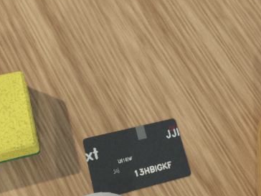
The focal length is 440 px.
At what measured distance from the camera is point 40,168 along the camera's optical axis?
37.6cm

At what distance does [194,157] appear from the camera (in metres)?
0.392

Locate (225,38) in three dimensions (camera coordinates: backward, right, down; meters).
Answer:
(-0.436, 0.096, -0.060)

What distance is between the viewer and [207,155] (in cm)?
39.4

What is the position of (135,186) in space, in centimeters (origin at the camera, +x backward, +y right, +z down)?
(-37.8, 0.4, 7.5)

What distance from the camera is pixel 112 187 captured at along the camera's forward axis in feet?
1.233

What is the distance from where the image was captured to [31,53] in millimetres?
410

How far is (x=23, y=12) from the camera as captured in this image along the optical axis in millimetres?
423

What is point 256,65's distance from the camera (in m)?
0.429

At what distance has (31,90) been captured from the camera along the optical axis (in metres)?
0.398

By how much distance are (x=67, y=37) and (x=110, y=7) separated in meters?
0.053
